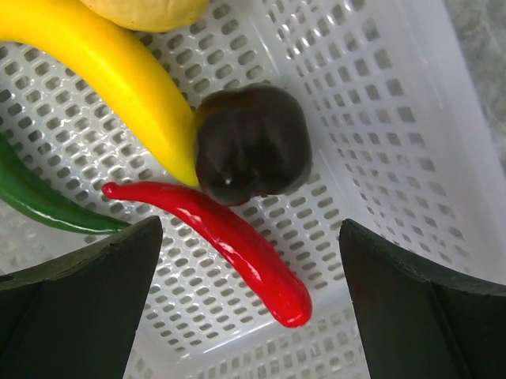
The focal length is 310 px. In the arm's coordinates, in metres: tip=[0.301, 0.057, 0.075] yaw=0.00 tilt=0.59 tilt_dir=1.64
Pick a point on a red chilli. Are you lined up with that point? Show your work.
Red chilli: pixel (241, 245)
Spot straight below the gripper: (256, 189)
Offset right in the image ≈ -0.008 m
Offset up in the image ≈ -0.027 m
Image right, in the arm's axes = (cos(yaw), sin(yaw)) = (cos(0.00), sin(0.00)) = (1.000, 0.000)
Image up, in the arm's axes = (-sin(yaw), cos(yaw)) = (0.000, 1.000)
Move = offset right × image right + offset up × image up = -0.008 × (1.000, 0.000) + (-0.027) × (0.000, 1.000) = (-0.008, -0.027) m
New position = tip + move = (0.301, 0.057) + (-0.008, -0.027) = (0.293, 0.030) m
Distance to move = √((-0.008)² + (-0.027)²) = 0.028 m
Lined up (within 0.02 m)? 0.028 ≥ 0.02, so no
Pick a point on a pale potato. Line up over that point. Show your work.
Pale potato: pixel (136, 15)
Spot straight below the gripper: (256, 189)
Offset right in the image ≈ -0.048 m
Offset up in the image ≈ 0.093 m
Image right, in the arm's axes = (cos(yaw), sin(yaw)) = (cos(0.00), sin(0.00)) = (1.000, 0.000)
Image up, in the arm's axes = (-sin(yaw), cos(yaw)) = (0.000, 1.000)
Move = offset right × image right + offset up × image up = -0.048 × (1.000, 0.000) + 0.093 × (0.000, 1.000) = (-0.048, 0.093) m
New position = tip + move = (0.301, 0.057) + (-0.048, 0.093) = (0.253, 0.150) m
Distance to move = √((-0.048)² + 0.093²) = 0.105 m
Lined up to begin with (within 0.02 m)? 0.105 ≥ 0.02, so no
